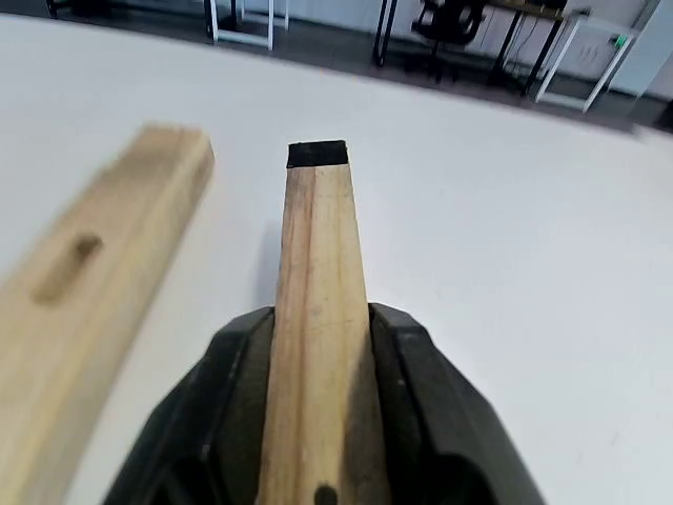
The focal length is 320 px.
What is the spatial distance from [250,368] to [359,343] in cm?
2.8

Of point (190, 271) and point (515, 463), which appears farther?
point (190, 271)

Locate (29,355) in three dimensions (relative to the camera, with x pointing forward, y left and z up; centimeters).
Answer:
(8.9, 8.6, -2.2)

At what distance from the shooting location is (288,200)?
0.390 feet

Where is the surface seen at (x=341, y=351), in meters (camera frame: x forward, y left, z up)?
(0.080, -0.002, -0.019)

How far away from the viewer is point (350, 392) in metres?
0.074

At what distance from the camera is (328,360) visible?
0.258 ft

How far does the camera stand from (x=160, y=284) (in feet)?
0.461

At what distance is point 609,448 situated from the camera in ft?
0.405

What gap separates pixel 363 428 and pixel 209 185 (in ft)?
0.558

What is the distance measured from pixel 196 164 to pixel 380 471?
0.550 ft

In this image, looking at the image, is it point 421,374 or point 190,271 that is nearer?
point 421,374

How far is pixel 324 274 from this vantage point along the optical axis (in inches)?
3.79

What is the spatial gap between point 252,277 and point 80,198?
78 mm

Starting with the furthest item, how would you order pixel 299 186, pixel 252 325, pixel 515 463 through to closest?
pixel 299 186, pixel 252 325, pixel 515 463

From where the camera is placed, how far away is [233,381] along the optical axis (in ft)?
0.203

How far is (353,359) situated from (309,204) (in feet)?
0.200

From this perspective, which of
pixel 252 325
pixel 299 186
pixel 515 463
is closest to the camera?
pixel 515 463

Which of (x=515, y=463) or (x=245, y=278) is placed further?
(x=245, y=278)

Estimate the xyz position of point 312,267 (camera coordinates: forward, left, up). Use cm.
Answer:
(9.8, 0.6, 0.2)

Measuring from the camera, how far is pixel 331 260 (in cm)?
10.0

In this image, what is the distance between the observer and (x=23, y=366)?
8.7cm
